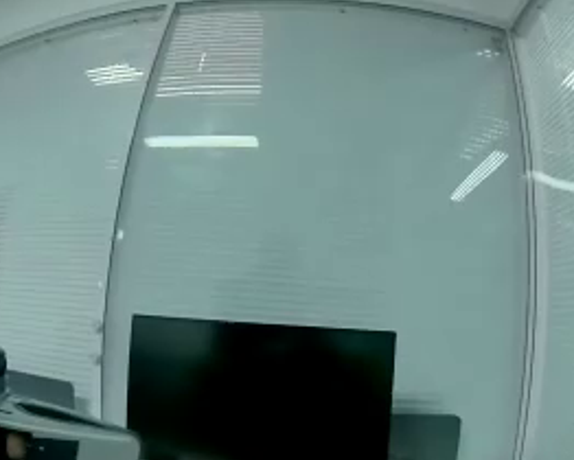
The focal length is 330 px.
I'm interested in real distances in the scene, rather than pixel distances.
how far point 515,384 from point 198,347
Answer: roughly 34 inches
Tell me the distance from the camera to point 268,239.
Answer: roughly 36 inches
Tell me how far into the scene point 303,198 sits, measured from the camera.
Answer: roughly 37 inches
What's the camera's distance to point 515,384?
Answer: roughly 29 inches
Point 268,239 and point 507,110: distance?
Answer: roughly 35 inches
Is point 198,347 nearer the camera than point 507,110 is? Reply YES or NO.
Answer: YES
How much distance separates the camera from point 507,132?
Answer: roughly 38 inches
